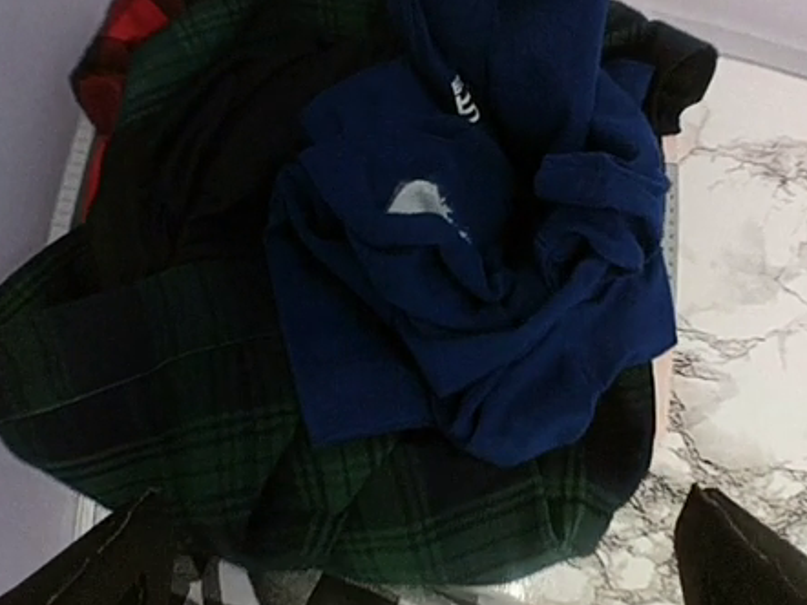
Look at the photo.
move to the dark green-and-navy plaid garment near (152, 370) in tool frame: 4.1 inches left, 2.2 inches down, 4.3 inches forward
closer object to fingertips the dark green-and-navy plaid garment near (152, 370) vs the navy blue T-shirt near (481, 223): the navy blue T-shirt
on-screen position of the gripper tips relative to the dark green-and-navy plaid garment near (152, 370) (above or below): below
